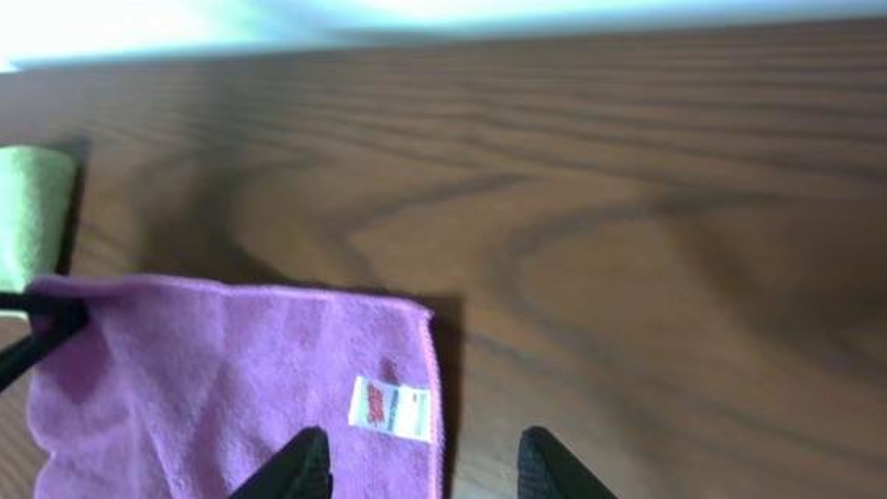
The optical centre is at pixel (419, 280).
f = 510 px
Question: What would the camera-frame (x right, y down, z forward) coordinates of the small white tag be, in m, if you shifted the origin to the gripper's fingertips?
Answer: -0.013, 0.022, 0.130

